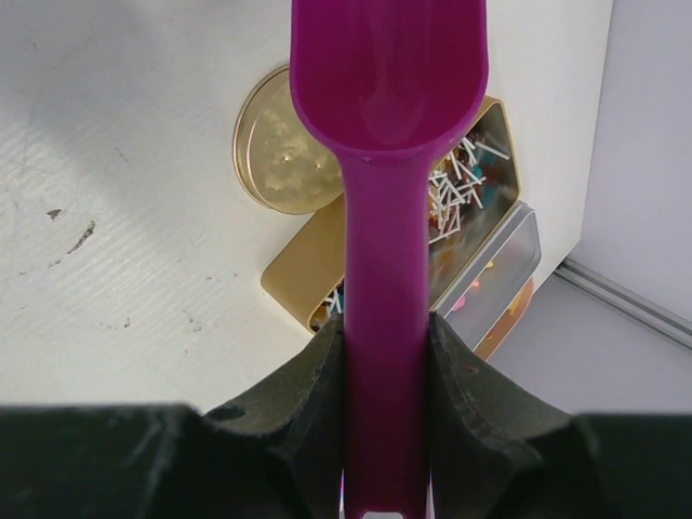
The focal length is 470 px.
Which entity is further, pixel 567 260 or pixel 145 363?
pixel 567 260

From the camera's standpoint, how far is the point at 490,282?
0.45m

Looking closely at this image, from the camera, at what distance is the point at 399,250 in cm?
12.0

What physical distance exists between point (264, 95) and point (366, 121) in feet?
0.41

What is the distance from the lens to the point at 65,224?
21.2cm

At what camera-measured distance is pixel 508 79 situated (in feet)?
1.21

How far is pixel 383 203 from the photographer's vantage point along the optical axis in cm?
12.2

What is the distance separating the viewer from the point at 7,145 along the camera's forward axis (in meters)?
0.19

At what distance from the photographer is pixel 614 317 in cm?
67.6

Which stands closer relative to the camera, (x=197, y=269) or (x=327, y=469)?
(x=327, y=469)

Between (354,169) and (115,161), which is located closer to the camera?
(354,169)

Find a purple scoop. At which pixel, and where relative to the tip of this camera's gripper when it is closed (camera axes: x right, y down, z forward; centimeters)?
(391, 76), offset (-0.1, -6.9, -2.2)

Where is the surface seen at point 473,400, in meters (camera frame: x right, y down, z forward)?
(0.022, 0.024, 0.077)

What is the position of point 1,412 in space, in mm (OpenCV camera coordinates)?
(-25, 11, 36)

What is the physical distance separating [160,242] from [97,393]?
92 millimetres

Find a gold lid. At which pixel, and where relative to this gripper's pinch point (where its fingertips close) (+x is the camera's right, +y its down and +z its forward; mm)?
[273, 151], offset (-51, -75, 100)

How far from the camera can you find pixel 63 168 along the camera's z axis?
201mm

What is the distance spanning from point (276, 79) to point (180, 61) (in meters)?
0.04

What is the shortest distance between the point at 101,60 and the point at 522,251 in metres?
0.38
